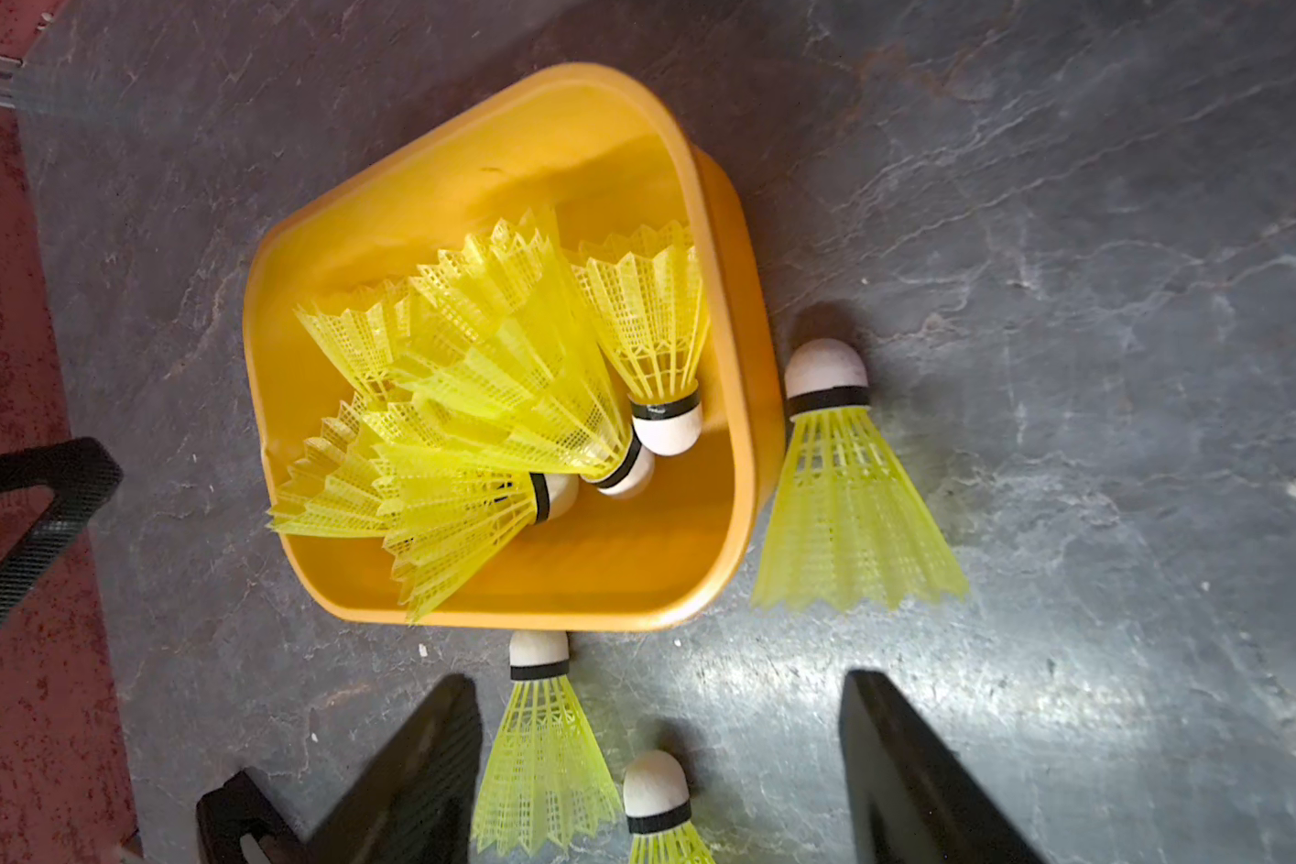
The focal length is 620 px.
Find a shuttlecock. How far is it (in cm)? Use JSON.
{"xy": [854, 542], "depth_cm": 17.2}
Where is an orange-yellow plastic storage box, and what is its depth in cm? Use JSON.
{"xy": [573, 141], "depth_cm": 22.9}
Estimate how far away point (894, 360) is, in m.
0.209
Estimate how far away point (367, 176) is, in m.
0.235
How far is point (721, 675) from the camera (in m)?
0.253
